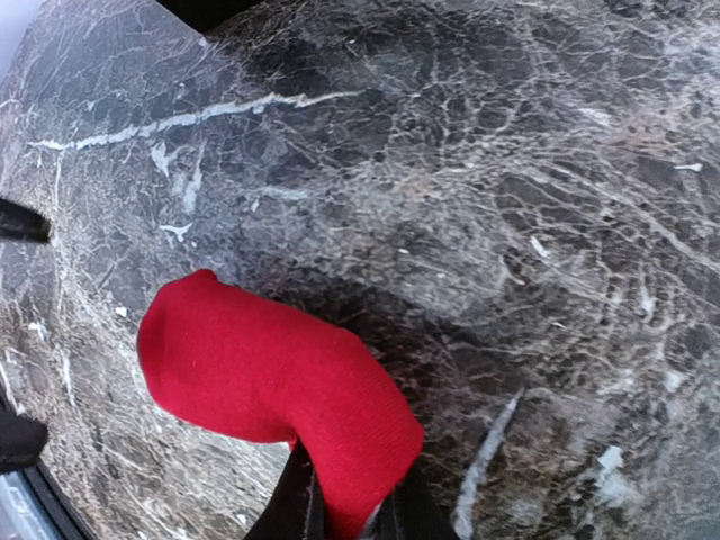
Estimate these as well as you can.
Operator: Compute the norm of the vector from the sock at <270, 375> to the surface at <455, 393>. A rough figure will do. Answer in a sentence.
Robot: The surface at <455, 393> lies at a distance from the sock at <270, 375> of about 5 cm.
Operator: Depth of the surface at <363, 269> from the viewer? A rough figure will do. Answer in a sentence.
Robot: The camera sees the surface at <363, 269> at a depth of 10 cm.
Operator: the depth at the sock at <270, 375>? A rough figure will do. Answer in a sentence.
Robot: The distance from the camera to the sock at <270, 375> comes out to 8 cm.
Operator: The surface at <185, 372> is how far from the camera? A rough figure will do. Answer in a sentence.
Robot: The distance from the camera to the surface at <185, 372> comes out to 9 cm.
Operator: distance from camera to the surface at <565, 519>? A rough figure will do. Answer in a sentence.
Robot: Measured from the camera, the surface at <565, 519> is 7 cm away.
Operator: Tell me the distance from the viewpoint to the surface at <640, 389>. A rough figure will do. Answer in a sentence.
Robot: The surface at <640, 389> has a depth from the camera of 7 cm.
